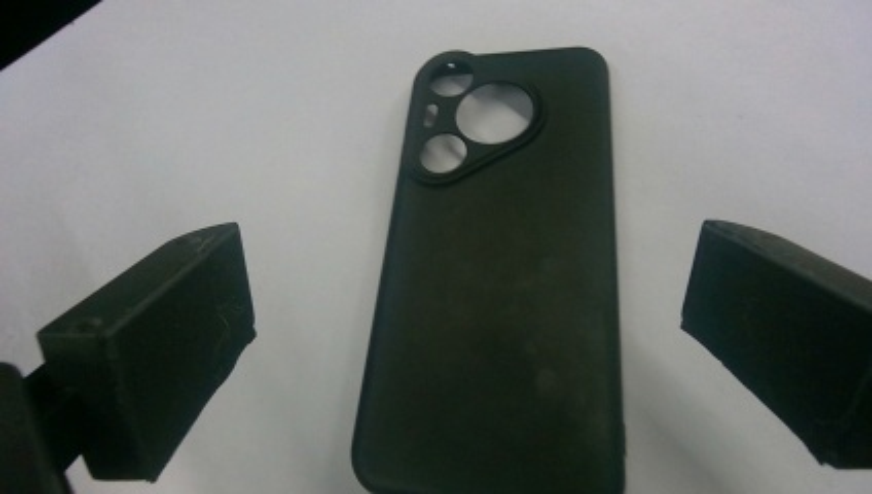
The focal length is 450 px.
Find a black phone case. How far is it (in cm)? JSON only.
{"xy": [488, 412], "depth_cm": 12.9}
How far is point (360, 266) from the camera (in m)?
0.17
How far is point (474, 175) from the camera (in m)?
0.16
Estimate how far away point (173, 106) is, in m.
0.23
